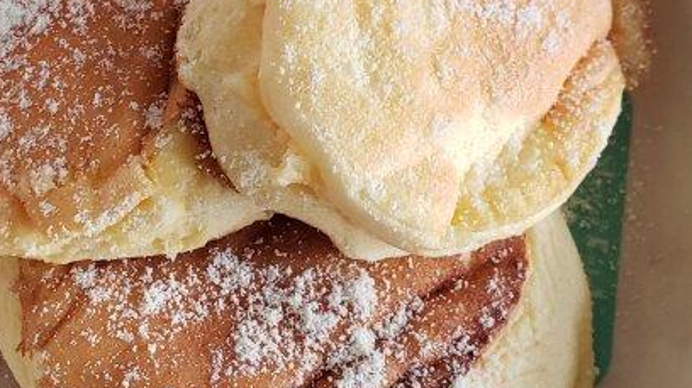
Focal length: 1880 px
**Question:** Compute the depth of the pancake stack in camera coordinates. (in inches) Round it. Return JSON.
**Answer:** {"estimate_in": 12}

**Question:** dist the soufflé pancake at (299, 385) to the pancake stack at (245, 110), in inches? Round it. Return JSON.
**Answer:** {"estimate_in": 2}

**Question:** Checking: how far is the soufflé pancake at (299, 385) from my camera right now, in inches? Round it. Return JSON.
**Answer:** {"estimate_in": 13}

